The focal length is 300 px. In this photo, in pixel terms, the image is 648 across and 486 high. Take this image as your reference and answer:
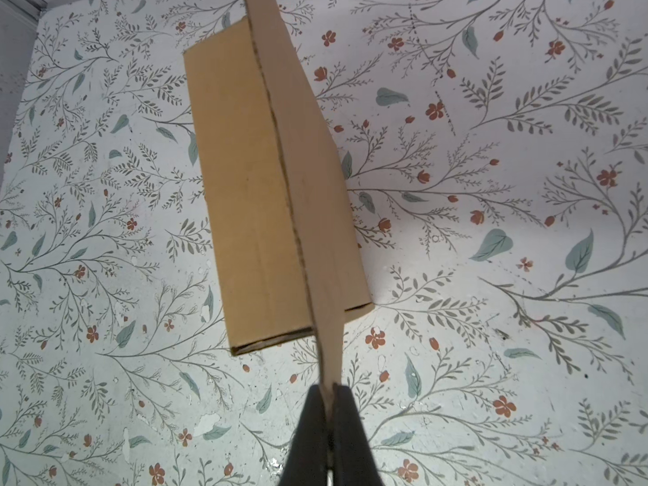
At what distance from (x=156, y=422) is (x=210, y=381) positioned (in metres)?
0.07

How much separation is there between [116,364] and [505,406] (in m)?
0.39

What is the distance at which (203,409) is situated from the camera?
11.96 inches

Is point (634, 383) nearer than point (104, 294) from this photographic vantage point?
Yes

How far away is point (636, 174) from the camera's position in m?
0.22

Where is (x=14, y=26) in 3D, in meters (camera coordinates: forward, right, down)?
(0.510, -0.526, -0.344)

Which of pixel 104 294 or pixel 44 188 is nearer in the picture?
pixel 104 294

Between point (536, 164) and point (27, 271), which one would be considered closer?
point (536, 164)

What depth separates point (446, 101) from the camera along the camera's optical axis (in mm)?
275

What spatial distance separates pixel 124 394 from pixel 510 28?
51.9 cm

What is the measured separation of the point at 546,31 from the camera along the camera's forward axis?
10.09 inches

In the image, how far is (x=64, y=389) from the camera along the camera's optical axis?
36.1 cm

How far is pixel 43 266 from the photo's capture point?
15.82 inches

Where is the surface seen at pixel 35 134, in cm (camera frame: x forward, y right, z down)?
(44.7, -42.4, -15.0)

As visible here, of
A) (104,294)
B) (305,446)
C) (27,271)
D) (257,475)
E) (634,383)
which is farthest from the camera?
(27,271)

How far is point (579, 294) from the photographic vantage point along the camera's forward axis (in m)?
0.23

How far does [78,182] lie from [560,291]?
1.809 ft

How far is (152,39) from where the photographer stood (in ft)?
1.32

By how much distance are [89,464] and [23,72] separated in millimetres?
597

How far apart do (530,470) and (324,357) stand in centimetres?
23.1

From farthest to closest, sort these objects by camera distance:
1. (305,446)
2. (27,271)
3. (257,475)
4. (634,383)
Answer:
(27,271)
(257,475)
(634,383)
(305,446)

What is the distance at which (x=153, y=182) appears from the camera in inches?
14.41

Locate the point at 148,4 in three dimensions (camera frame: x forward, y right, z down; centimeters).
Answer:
(41.5, -24.5, -31.2)
